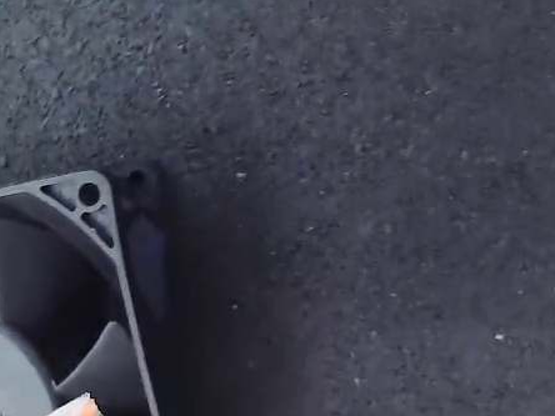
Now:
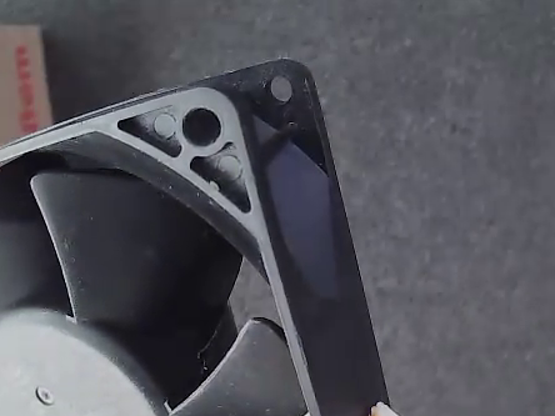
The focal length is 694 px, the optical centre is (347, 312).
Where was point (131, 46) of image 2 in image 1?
out of view
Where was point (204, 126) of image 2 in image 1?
on the gripper
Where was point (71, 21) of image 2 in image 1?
out of view
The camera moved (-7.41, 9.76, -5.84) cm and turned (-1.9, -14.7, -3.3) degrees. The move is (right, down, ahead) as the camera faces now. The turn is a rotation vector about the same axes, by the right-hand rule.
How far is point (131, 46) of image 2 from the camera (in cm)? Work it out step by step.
Same point in image 1: out of view, so can't triangulate
Depth: about 26.7 cm
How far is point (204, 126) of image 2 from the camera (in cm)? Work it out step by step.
Same point in image 1: it moves with the camera, so can't triangulate
Depth: about 10.6 cm
